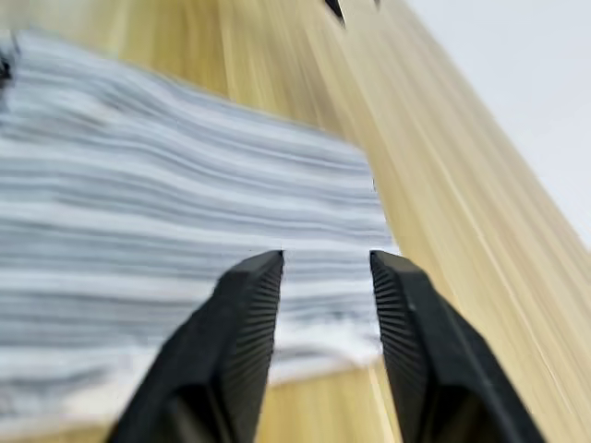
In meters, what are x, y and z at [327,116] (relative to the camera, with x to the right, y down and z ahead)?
(0.034, -0.148, 0.346)

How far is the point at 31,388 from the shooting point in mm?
116

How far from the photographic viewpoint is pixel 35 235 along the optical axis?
0.141 m

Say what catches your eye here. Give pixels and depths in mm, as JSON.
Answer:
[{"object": "shirt", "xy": [185, 231], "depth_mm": 184}]

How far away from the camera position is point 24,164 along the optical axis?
0.499 ft

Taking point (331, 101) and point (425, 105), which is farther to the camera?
point (425, 105)

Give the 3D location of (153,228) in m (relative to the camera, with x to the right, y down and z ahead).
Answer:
(-0.090, -0.005, 0.174)

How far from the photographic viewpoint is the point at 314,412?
0.174 metres

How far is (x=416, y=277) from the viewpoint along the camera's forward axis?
74 mm

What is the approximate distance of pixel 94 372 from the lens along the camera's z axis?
0.424 feet

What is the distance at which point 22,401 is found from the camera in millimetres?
112

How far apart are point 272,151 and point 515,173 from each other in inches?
19.55

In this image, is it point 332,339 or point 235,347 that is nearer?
point 235,347

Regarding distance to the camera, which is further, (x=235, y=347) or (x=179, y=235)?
(x=179, y=235)

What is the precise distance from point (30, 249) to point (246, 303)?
0.139 meters

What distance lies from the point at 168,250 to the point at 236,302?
0.124 meters

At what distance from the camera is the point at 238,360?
0.204 feet

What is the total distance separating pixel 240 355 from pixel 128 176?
0.545 ft
